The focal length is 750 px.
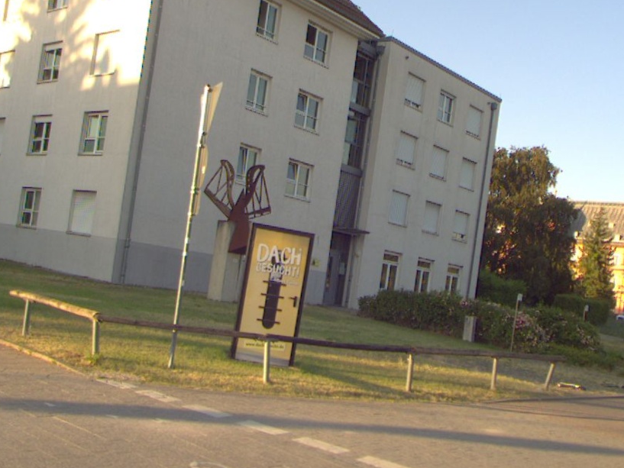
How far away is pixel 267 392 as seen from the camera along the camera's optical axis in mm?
9405

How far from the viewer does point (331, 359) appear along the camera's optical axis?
13.9 meters

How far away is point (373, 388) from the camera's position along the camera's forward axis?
36.2ft

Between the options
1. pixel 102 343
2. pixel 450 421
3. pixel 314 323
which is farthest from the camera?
pixel 314 323

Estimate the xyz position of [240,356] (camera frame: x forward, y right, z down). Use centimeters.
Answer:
(1162, -110, 184)

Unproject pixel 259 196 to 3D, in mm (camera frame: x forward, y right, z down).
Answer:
(29014, -2023, -1383)

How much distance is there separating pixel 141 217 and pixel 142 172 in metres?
1.41

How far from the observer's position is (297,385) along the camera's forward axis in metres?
10.1

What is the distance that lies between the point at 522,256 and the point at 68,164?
5168cm

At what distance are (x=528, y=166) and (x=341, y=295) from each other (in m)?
45.3

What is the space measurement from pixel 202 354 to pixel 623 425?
262 inches

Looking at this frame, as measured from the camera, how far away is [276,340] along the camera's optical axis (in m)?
11.7

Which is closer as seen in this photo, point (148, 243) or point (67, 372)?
point (67, 372)

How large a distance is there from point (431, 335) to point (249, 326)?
14890mm

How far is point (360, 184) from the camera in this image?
113ft

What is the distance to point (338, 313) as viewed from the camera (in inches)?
1156

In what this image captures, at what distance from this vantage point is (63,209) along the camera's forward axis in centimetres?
2688

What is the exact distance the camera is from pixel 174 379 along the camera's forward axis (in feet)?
30.2

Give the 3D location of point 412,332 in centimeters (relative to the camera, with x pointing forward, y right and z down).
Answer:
(2535, 336, 321)

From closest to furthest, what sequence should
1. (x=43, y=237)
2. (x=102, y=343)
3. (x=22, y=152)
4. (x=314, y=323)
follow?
(x=102, y=343) → (x=314, y=323) → (x=43, y=237) → (x=22, y=152)

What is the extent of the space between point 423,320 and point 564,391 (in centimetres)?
1168

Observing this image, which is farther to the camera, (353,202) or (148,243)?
(353,202)

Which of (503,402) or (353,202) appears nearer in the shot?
(503,402)
